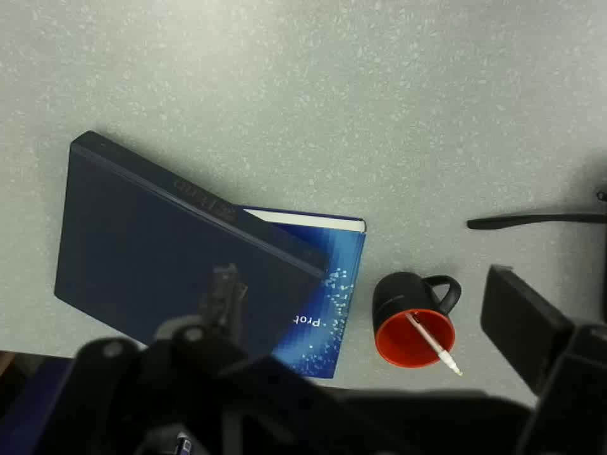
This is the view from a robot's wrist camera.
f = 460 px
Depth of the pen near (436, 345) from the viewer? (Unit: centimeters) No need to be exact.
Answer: It's roughly 55 centimeters from the lens.
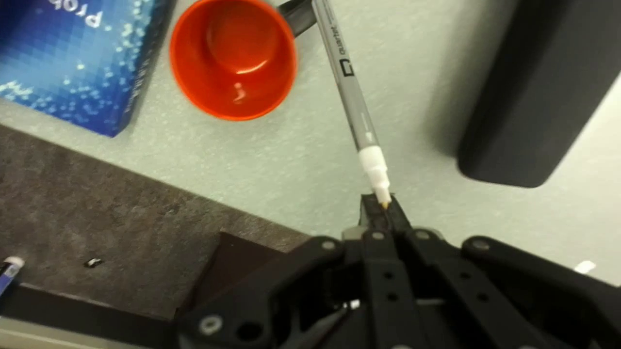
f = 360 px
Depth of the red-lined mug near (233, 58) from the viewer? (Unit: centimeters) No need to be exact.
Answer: It's roughly 33 centimeters from the lens.
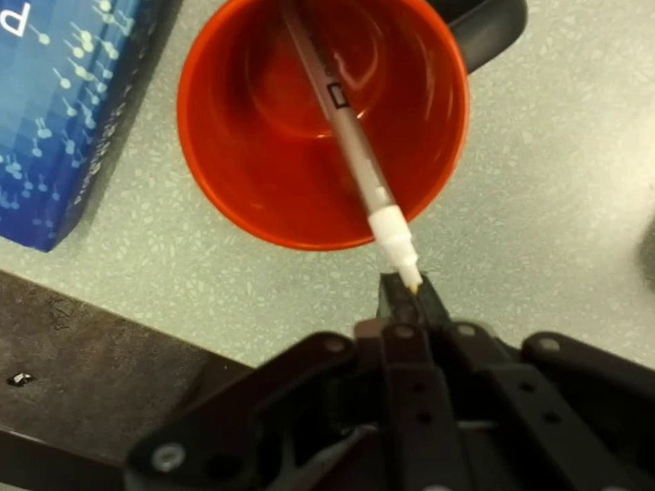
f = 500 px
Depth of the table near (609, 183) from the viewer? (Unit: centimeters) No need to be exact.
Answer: It's roughly 27 centimeters from the lens.
